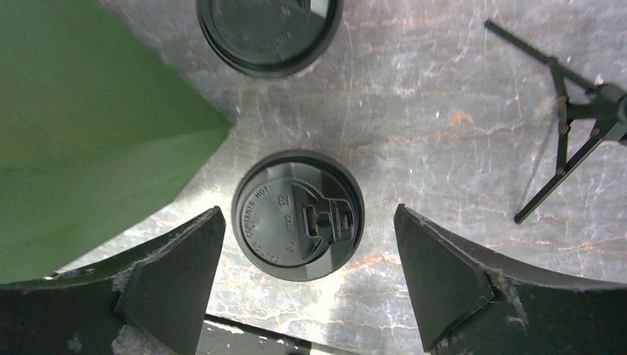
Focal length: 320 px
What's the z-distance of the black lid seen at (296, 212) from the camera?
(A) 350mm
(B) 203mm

B

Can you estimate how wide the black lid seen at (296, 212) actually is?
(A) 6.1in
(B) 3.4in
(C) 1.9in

B

